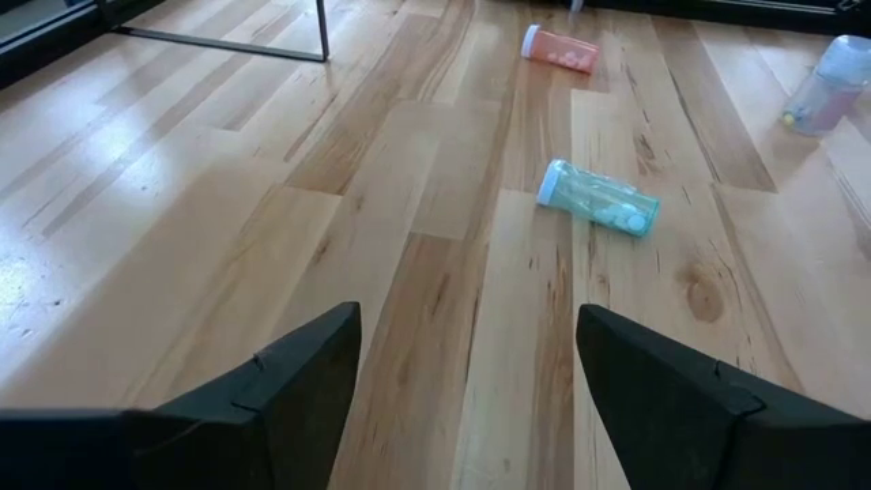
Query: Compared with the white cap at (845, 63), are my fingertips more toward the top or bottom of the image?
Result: The fingertips are nearer the bottom of the image than the white cap at (845, 63).
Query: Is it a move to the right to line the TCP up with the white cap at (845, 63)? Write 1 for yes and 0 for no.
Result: 1
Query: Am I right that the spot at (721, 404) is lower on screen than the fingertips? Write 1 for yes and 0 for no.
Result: 1.
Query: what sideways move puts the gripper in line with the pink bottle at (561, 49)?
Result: Probably 9.5 cm to the right.
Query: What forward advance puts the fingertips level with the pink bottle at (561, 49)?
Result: That'd be 31.9 cm.
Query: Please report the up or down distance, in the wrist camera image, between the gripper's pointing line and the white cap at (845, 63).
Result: Go 7.2 cm up.
